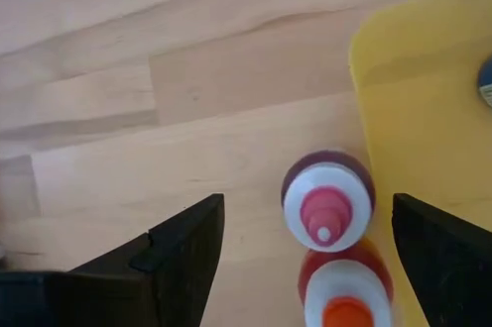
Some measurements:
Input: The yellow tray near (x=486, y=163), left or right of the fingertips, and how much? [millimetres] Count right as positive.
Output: 113
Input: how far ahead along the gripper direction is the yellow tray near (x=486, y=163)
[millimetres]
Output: 71
